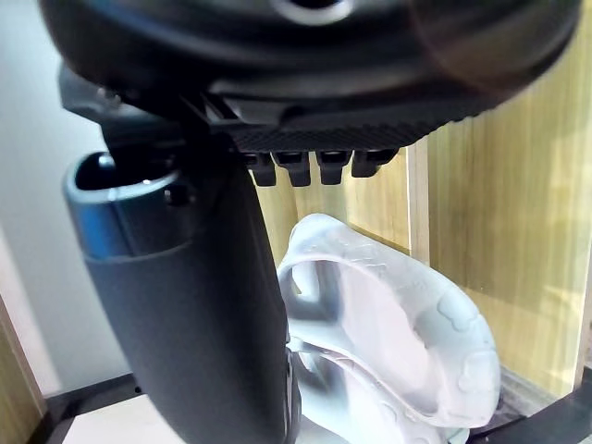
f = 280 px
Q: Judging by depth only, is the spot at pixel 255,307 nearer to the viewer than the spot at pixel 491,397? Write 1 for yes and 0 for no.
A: 1
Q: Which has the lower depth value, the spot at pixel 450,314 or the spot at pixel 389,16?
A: The spot at pixel 389,16
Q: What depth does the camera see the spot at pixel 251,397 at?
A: Approximately 2.5 inches
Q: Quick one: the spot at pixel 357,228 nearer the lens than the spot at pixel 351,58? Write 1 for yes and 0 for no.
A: 0
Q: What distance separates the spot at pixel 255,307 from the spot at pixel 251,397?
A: Approximately 0.8 inches
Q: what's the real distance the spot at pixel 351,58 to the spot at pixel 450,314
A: Approximately 5.3 inches
